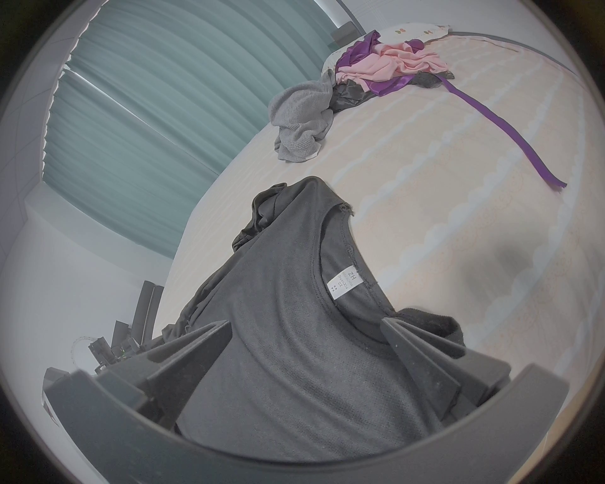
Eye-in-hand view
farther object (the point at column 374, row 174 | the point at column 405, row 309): the point at column 374, row 174
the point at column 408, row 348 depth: 2.3 in
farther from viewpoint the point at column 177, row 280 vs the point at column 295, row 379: the point at column 177, row 280
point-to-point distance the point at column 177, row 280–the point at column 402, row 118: 35.6 in
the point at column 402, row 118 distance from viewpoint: 7.6 in
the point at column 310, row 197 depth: 8.9 in
